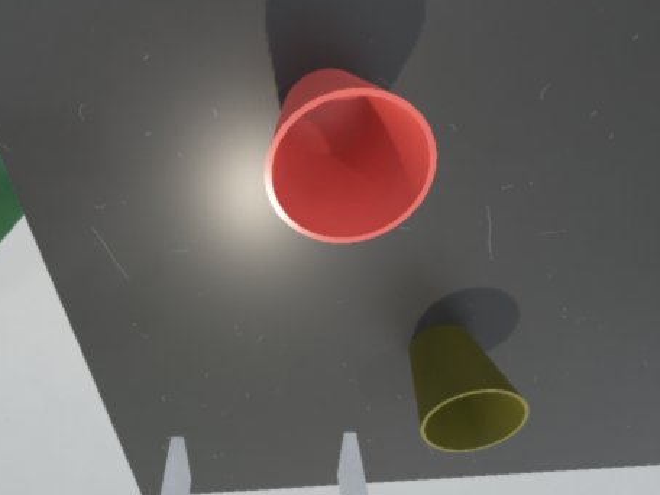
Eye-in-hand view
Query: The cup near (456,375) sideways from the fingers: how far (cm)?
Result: 15.5 cm right.
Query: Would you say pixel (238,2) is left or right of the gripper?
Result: Left.
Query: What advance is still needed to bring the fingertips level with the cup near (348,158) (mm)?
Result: About 200 mm.
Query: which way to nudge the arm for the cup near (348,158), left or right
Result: Right.
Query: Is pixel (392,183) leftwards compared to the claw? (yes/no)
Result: No.
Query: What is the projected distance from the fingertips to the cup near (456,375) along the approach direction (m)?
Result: About 0.159 m.
